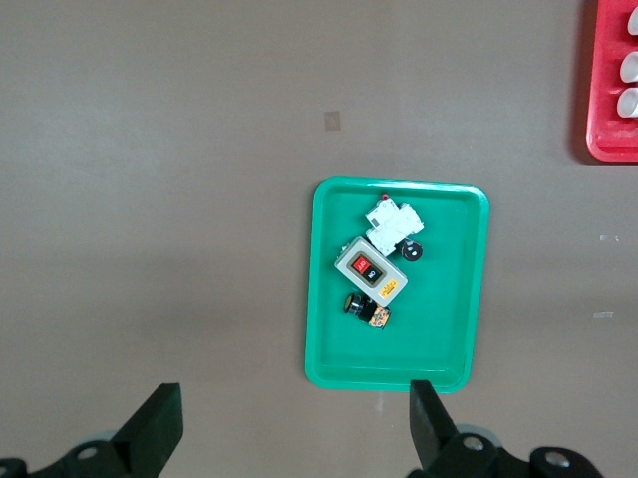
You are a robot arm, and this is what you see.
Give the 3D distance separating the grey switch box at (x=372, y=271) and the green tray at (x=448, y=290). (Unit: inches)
About 5.7 inches, straight-line.
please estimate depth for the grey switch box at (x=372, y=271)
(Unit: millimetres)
Its depth is about 560 millimetres.
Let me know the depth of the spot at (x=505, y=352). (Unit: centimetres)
63.5 centimetres.
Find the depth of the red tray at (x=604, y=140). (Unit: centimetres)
Around 58.6 centimetres.
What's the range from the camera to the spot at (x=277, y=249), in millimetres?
606 millimetres.
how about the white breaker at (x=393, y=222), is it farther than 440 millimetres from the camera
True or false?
true
